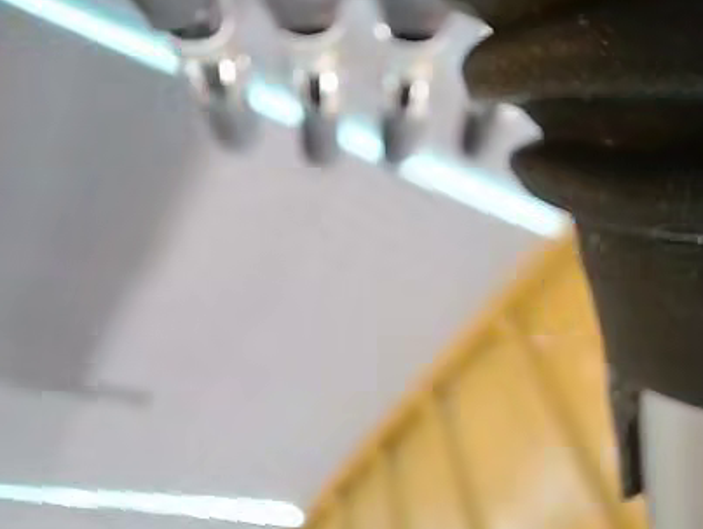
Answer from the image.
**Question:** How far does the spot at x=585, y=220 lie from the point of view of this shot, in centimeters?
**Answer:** 6.6 cm

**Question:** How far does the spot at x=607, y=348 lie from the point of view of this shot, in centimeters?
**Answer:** 7.8 cm

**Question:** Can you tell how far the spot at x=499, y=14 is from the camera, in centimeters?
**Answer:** 6.0 cm

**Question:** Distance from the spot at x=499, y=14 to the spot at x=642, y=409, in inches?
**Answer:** 2.3 in

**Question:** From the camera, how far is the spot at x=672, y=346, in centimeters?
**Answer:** 6.7 cm

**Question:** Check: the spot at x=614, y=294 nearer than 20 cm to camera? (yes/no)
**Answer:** yes

